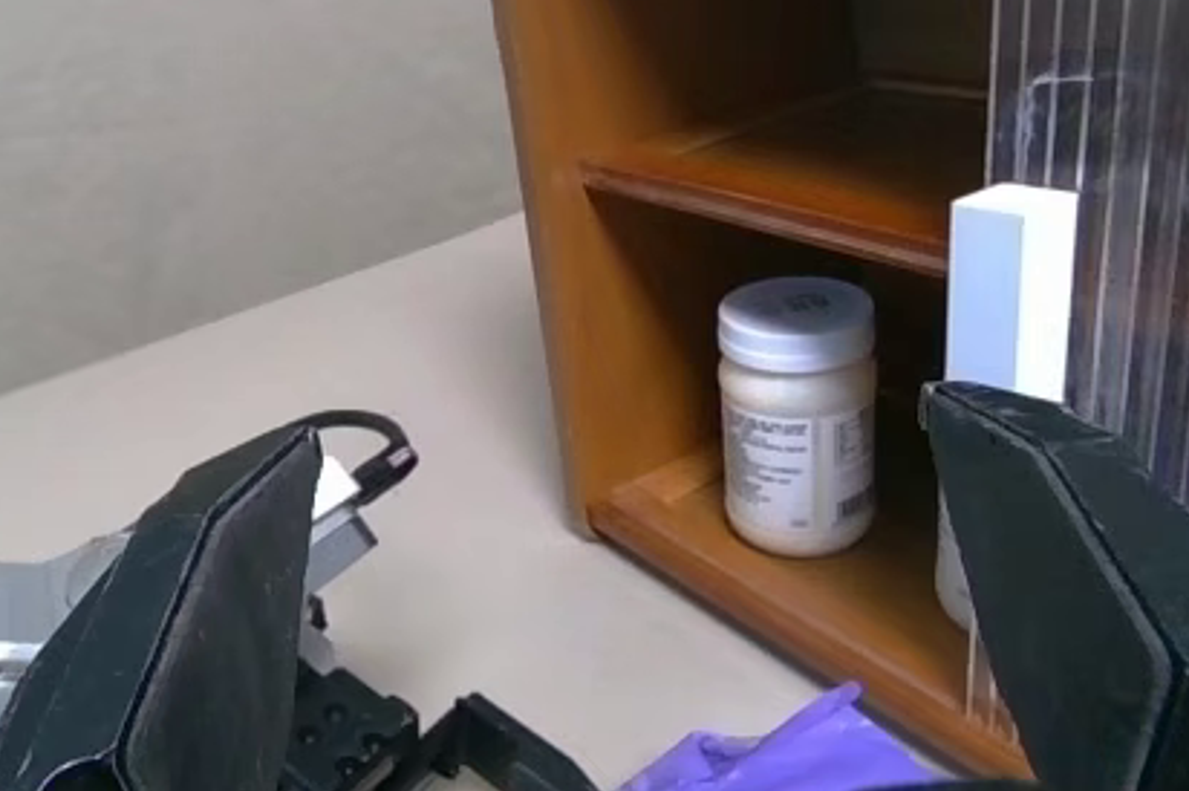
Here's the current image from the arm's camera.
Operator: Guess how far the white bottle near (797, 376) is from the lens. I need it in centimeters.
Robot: Somewhere near 42.9 centimeters.
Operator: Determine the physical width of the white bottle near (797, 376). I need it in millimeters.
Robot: Probably around 57 millimeters.
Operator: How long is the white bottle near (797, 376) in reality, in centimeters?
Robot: Around 11.1 centimeters long.
